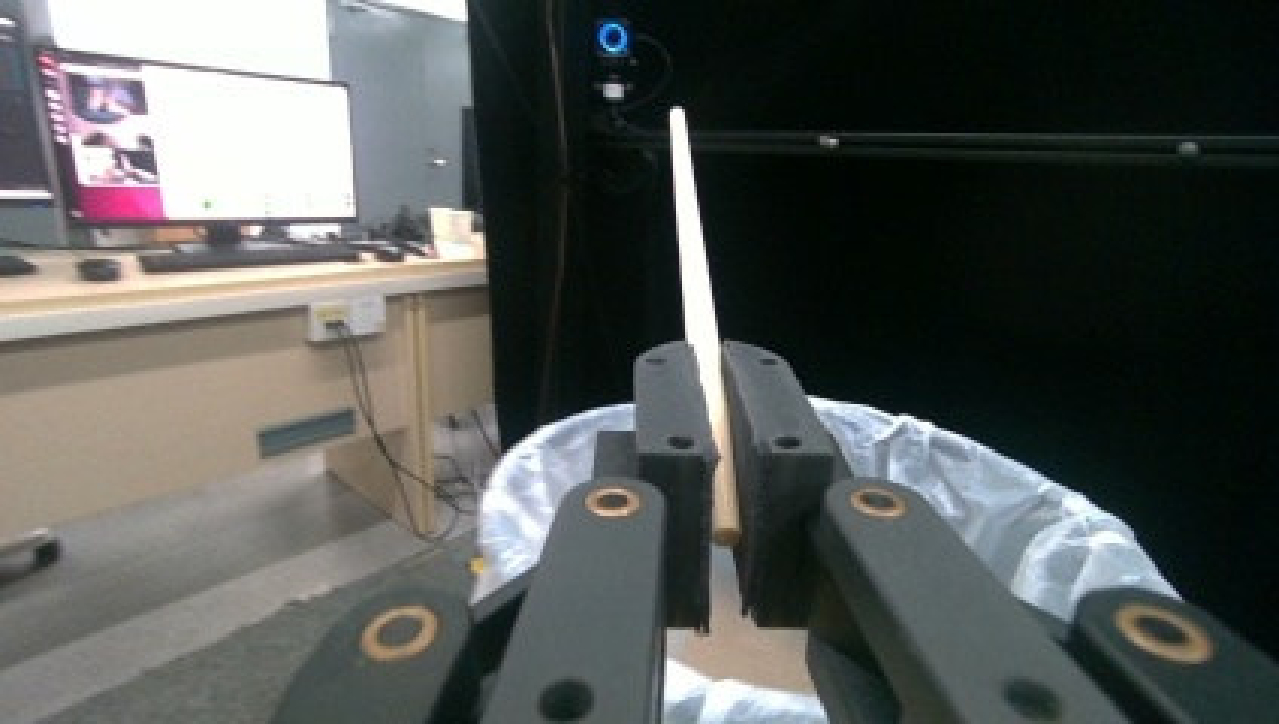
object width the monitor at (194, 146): 1.1 feet.
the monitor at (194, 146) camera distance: 4.8 feet.
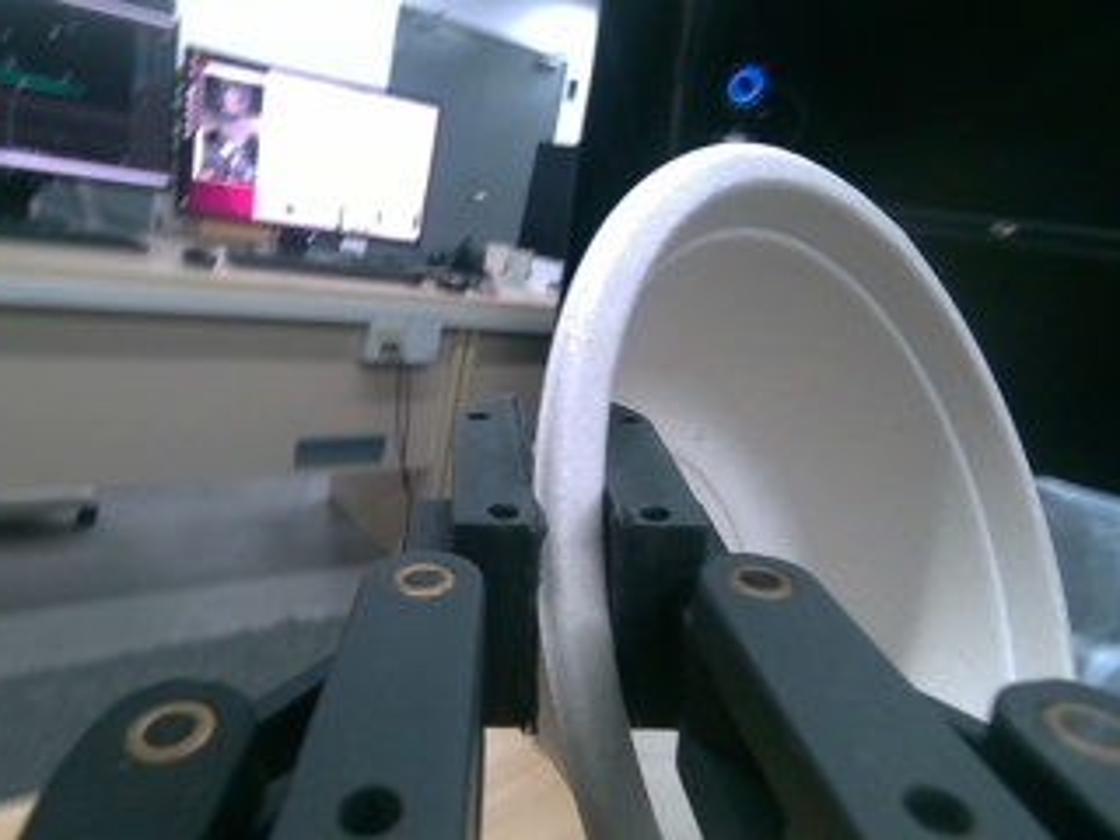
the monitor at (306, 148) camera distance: 5.7 feet.
